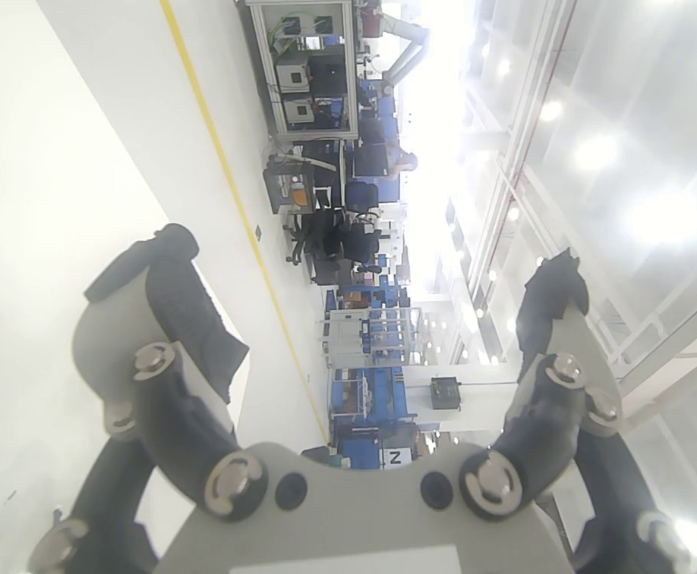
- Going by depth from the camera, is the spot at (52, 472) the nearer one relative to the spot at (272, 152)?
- Yes
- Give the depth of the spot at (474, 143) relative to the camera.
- Roughly 5.70 m
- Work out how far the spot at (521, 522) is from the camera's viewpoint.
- Roughly 0.06 m
